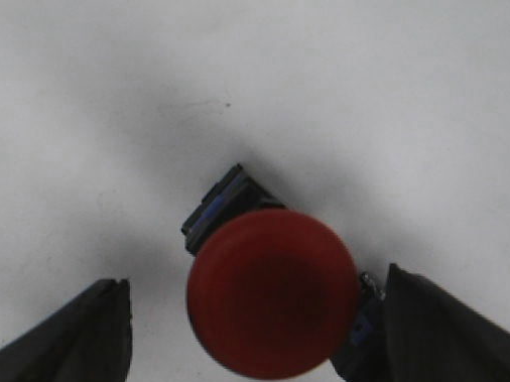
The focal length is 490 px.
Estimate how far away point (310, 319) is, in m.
0.109
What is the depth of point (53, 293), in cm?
17.9
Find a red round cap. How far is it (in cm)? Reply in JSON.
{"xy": [272, 288], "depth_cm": 10.7}
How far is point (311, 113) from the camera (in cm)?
17.8
